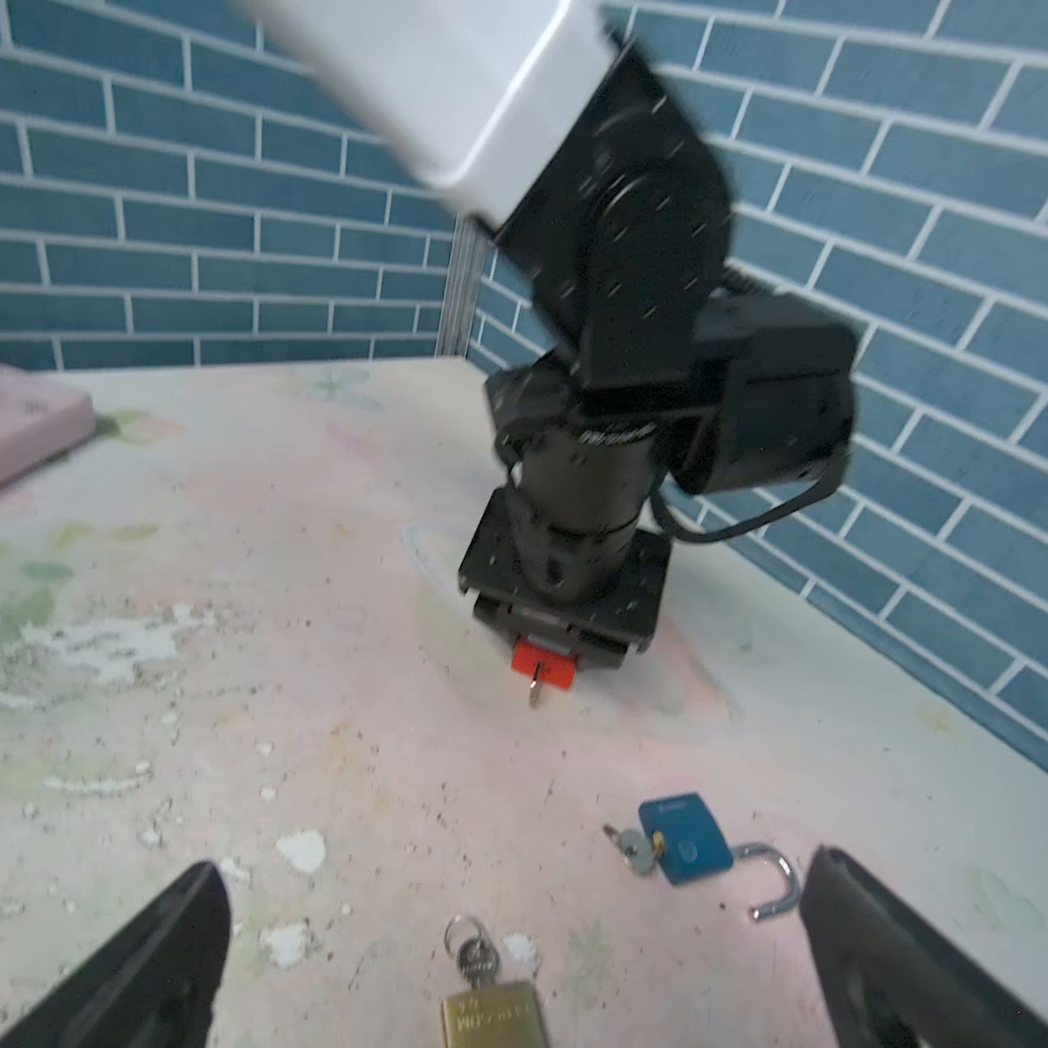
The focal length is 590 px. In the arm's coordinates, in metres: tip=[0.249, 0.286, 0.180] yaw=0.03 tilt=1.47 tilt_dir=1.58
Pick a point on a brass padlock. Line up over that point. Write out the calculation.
Brass padlock: at (491, 1011)
Going straight down, the gripper lands: below the image
Error right in the image ≈ 0.033 m
Error up in the image ≈ 0.046 m
Image right, in the arm's axes = (cos(yaw), sin(yaw)) = (cos(0.03), sin(0.03)) = (1.000, 0.030)
Image up, in the arm's axes = (-sin(yaw), cos(yaw)) = (-0.030, 1.000)
Move = error right × image right + error up × image up = 0.033 × (1.000, 0.030) + 0.046 × (-0.030, 1.000) = (0.032, 0.047) m
Goal = tip + move = (0.249, 0.286) + (0.032, 0.047) = (0.281, 0.333) m
Distance to move = √(0.032² + 0.047²) = 0.057 m
Lined up before moving (within 0.02 m)? 0.057 ≥ 0.02, so no
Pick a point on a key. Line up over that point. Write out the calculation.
Key: at (536, 695)
Going straight down, the gripper lands: below the image
Error right in the image ≈ 0.061 m
Error up in the image ≈ 0.207 m
Image right, in the arm's axes = (cos(yaw), sin(yaw)) = (cos(0.03), sin(0.03)) = (1.000, 0.030)
Image up, in the arm's axes = (-sin(yaw), cos(yaw)) = (-0.030, 1.000)
Move = error right × image right + error up × image up = 0.061 × (1.000, 0.030) + 0.207 × (-0.030, 1.000) = (0.055, 0.209) m
Goal = tip + move = (0.249, 0.286) + (0.055, 0.209) = (0.304, 0.495) m
Distance to move = √(0.055² + 0.209²) = 0.216 m
Lined up before moving (within 0.02 m)? 0.216 ≥ 0.02, so no
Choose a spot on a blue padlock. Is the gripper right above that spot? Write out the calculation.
Blue padlock: at (685, 839)
Going straight down, the gripper lands: below the image
Error right in the image ≈ 0.130 m
Error up in the image ≈ 0.121 m
Image right, in the arm's axes = (cos(yaw), sin(yaw)) = (cos(0.03), sin(0.03)) = (1.000, 0.030)
Image up, in the arm's axes = (-sin(yaw), cos(yaw)) = (-0.030, 1.000)
Move = error right × image right + error up × image up = 0.130 × (1.000, 0.030) + 0.121 × (-0.030, 1.000) = (0.126, 0.125) m
Goal = tip + move = (0.249, 0.286) + (0.126, 0.125) = (0.375, 0.411) m
Distance to move = √(0.126² + 0.125²) = 0.177 m
Lined up (within 0.02 m)? 0.177 ≥ 0.02, so no
